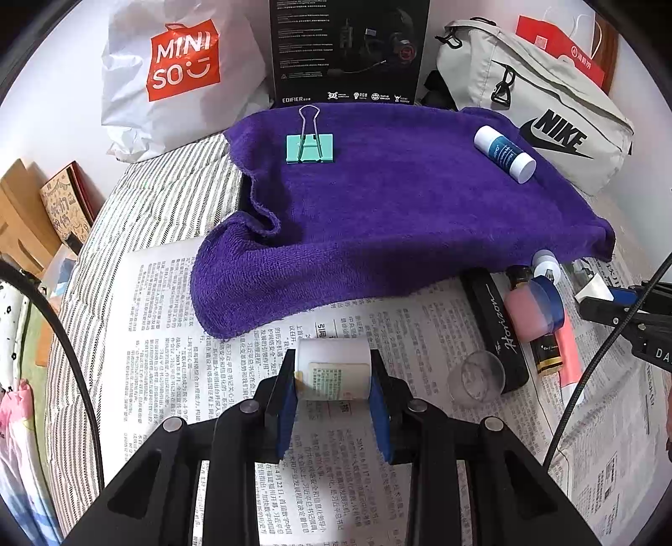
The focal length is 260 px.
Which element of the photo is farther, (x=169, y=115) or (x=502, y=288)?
(x=169, y=115)

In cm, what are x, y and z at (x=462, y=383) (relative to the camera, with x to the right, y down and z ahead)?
(6.9, 4.8, 11.8)

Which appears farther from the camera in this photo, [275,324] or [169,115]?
[169,115]

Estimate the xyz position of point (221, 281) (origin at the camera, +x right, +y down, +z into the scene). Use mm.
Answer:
(-52, -5, 112)

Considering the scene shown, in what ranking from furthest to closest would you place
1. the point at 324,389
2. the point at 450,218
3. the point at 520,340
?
the point at 450,218
the point at 520,340
the point at 324,389

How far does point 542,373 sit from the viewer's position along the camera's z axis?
0.372 ft

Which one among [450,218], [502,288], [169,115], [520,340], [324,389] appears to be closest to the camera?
[324,389]

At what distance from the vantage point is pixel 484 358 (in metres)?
0.120

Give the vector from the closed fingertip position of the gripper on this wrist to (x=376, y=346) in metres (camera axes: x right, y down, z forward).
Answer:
(0.024, -0.006, 0.001)

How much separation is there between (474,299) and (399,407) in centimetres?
9.4

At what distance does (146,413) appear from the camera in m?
0.105

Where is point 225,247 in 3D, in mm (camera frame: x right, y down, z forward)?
(-51, -21, 114)

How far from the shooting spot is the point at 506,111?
22.8cm

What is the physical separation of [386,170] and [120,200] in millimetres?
290

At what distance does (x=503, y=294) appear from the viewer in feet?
0.481

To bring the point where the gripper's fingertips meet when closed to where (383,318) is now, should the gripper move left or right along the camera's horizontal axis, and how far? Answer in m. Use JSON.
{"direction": "right", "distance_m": 0.028}

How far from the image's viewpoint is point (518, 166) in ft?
0.640

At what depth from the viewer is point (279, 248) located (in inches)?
4.52

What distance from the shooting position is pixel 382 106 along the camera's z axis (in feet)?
0.741

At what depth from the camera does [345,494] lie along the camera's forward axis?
0.090 metres

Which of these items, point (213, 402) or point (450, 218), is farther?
point (450, 218)

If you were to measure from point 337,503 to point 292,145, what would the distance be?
0.829 feet

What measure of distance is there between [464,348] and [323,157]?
186mm

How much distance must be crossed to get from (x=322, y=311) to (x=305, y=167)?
13.5 cm

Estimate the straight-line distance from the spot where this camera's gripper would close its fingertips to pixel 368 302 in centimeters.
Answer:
3.8

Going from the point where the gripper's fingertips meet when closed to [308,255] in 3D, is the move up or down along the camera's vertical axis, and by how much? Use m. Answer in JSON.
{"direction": "up", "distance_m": 0.051}

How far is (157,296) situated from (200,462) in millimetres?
119
